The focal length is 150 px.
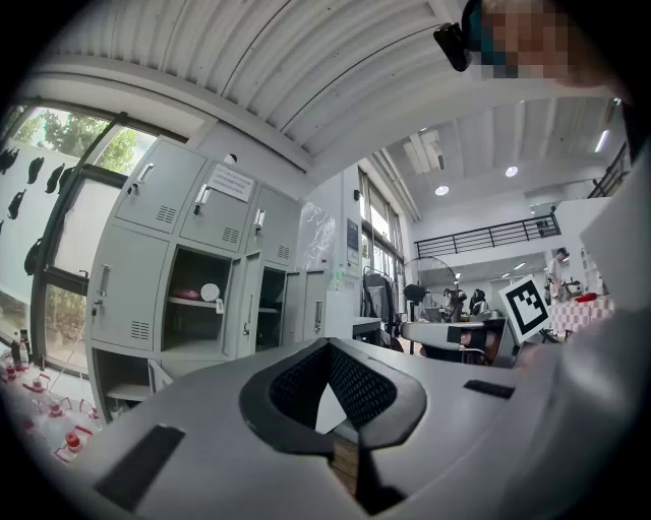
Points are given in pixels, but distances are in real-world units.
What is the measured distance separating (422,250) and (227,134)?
619.6 cm

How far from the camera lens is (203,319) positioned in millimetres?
750

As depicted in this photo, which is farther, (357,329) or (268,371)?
(357,329)

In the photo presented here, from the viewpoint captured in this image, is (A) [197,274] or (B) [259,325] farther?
(B) [259,325]

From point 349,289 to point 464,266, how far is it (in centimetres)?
496.5

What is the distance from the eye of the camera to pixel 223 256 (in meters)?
0.602

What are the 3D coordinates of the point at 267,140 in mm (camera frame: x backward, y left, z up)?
(-1279, 595, 1229)

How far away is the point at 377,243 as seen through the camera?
357.2cm

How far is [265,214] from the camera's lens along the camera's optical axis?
0.782m

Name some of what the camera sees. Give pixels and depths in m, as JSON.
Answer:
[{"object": "lockers", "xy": [197, 305], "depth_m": 0.511}]

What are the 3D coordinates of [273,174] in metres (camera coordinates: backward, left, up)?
(-1.380, 0.524, 0.871)

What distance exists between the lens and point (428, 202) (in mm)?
5029

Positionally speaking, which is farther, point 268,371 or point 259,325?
point 259,325

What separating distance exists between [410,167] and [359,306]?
174.90 inches

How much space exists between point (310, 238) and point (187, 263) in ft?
2.626

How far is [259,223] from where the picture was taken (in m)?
0.749

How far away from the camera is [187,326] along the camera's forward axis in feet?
2.206

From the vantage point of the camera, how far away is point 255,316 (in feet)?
1.421
